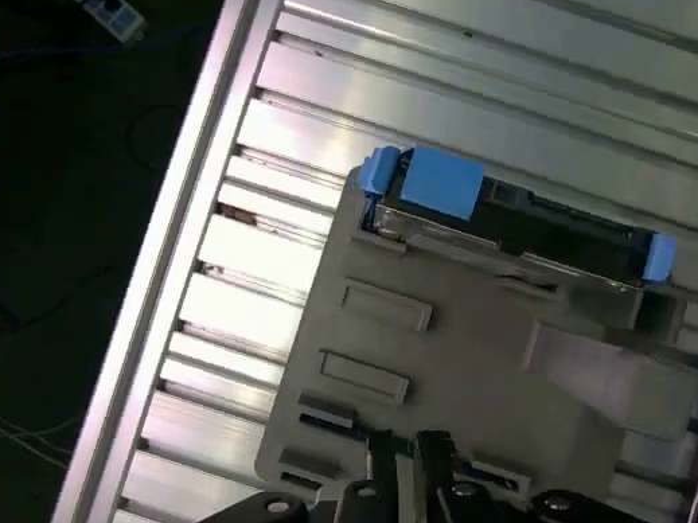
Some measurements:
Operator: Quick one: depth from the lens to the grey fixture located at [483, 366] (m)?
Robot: About 0.334m.
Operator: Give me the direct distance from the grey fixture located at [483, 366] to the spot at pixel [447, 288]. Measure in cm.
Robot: I get 5.4cm.
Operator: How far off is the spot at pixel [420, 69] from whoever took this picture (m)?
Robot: I'd estimate 0.347m.
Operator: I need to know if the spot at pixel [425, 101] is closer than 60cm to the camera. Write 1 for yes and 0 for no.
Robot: 1
